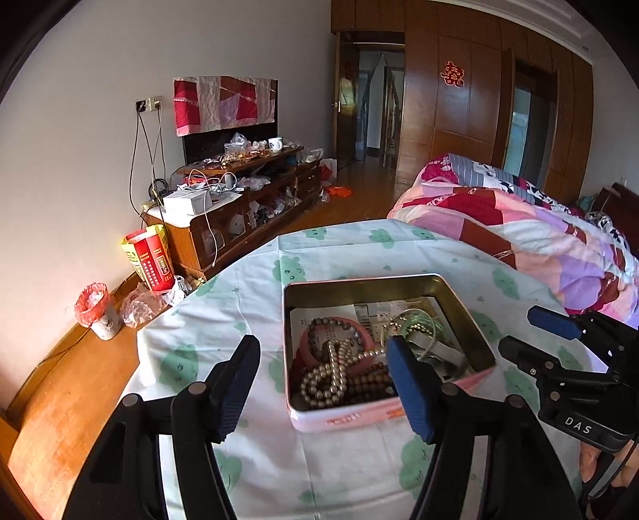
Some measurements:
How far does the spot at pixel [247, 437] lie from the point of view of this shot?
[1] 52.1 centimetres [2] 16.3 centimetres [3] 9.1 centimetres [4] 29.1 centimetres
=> [2]
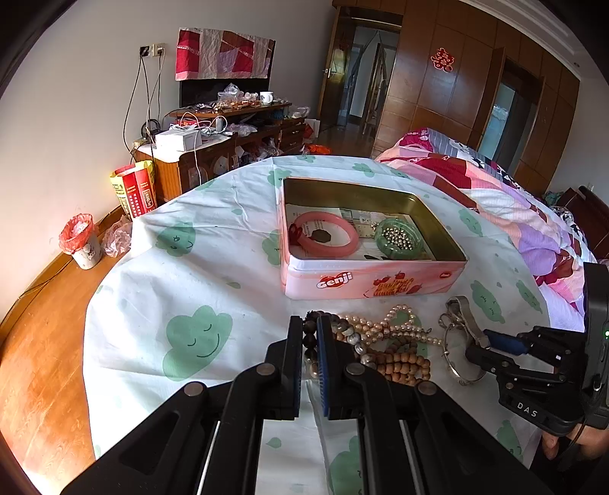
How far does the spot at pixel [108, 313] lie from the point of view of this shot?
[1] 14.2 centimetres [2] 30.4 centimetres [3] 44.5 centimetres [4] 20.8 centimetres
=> [1]
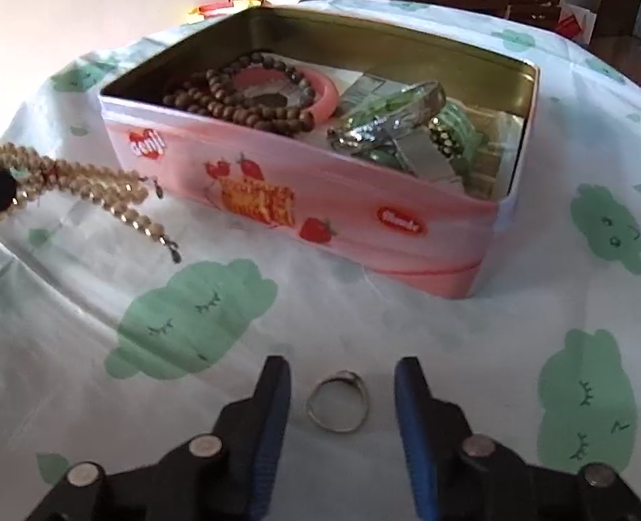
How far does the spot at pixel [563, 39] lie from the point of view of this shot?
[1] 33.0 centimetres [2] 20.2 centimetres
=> [1]
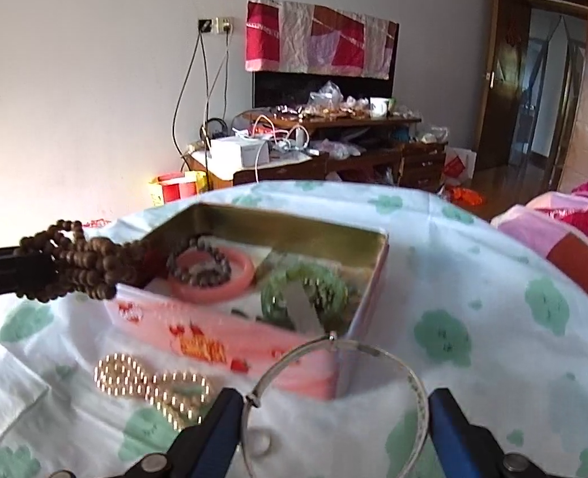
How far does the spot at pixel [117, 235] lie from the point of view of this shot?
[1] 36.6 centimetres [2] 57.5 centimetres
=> [1]
